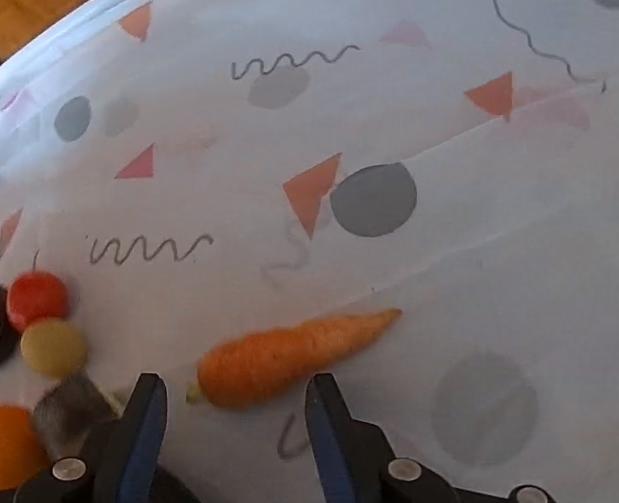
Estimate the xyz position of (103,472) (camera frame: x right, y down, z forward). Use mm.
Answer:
(-38, 42, 70)

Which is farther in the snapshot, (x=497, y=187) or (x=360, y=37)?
(x=360, y=37)

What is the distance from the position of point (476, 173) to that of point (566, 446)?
92 mm

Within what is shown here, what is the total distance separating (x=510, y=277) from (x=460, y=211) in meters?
0.028

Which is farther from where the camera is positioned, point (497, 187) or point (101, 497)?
point (497, 187)

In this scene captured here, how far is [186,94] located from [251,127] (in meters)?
0.058

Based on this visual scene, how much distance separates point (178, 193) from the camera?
18.8cm

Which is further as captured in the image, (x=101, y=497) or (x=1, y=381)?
(x=1, y=381)

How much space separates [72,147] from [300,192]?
0.161 metres

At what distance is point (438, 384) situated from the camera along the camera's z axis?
118mm

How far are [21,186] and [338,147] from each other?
20.6 centimetres

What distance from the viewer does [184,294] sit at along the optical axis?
0.527 feet

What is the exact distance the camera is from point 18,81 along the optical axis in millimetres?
301

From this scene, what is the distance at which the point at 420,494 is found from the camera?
71mm

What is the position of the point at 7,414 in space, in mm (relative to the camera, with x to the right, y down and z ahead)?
(-106, 59, 123)

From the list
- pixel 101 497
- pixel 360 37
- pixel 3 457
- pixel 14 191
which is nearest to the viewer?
pixel 101 497

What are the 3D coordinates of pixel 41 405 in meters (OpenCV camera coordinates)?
(-0.084, 0.050, 0.116)

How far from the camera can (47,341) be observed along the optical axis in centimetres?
14.6

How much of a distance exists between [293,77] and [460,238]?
11.7 centimetres

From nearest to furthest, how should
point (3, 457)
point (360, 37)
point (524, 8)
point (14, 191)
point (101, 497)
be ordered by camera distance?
point (101, 497) < point (3, 457) < point (524, 8) < point (360, 37) < point (14, 191)

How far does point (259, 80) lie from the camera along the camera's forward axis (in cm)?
21.0

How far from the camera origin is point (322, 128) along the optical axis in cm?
17.9

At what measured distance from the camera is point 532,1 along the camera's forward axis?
0.159m
